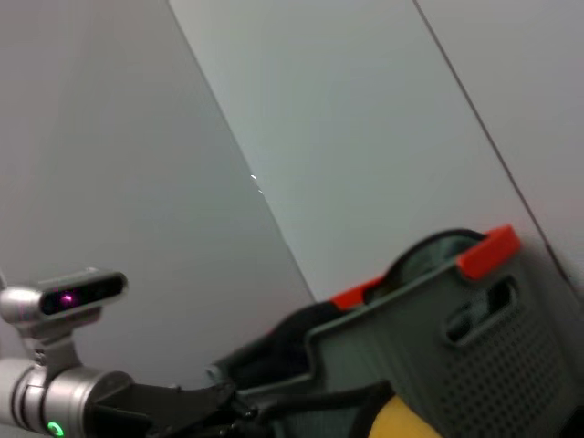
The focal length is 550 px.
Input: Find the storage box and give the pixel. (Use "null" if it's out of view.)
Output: x=438, y=319
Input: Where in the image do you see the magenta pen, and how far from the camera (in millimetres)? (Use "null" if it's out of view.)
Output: null
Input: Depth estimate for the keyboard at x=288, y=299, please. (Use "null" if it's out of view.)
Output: null
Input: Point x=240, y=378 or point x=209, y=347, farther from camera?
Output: point x=209, y=347
